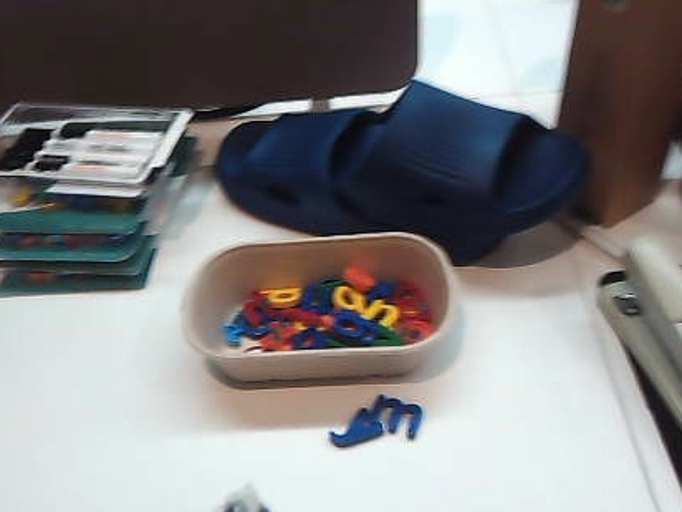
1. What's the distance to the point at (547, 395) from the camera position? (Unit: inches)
about 20.0 in
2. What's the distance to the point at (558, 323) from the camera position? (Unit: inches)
about 21.7 in
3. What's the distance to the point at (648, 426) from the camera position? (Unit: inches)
about 19.1 in
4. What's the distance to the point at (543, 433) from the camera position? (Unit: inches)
about 19.2 in
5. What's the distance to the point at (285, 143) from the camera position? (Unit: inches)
about 25.3 in
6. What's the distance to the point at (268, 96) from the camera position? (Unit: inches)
about 29.3 in
